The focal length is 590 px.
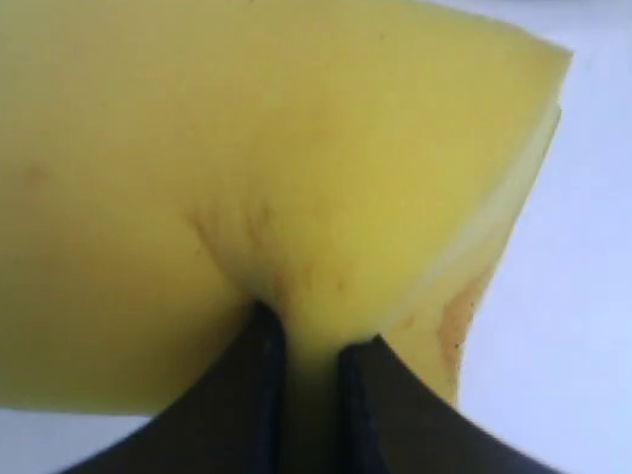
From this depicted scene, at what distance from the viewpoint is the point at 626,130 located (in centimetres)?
20.9

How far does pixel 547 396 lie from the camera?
7.96 inches

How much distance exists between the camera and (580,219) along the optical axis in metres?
0.21

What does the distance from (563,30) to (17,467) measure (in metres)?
0.24

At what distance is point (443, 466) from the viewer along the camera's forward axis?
0.206 feet

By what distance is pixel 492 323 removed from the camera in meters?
0.20

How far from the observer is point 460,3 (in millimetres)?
214

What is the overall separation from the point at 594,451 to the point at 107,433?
6.37 inches

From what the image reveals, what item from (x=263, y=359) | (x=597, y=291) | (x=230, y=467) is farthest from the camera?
(x=597, y=291)

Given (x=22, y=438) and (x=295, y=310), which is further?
(x=22, y=438)

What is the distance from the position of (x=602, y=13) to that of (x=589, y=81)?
0.083ft

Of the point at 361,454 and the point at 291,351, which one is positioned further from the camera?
the point at 291,351

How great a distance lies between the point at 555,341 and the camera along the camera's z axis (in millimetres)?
203

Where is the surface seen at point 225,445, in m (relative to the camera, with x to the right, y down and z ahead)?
(-0.010, 0.023, 0.066)

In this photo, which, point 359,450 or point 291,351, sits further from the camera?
point 291,351

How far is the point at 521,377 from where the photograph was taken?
0.20 m

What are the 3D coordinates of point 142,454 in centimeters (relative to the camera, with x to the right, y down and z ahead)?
(-1.8, 2.3, 6.4)

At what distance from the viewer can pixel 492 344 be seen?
0.669 ft

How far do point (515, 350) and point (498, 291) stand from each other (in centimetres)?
2.0

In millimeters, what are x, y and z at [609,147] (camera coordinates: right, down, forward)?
(101, -31, 208)

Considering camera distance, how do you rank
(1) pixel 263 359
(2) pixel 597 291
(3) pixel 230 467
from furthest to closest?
(2) pixel 597 291
(1) pixel 263 359
(3) pixel 230 467

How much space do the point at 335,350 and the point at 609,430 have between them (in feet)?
0.48

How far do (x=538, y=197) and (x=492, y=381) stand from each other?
0.211ft
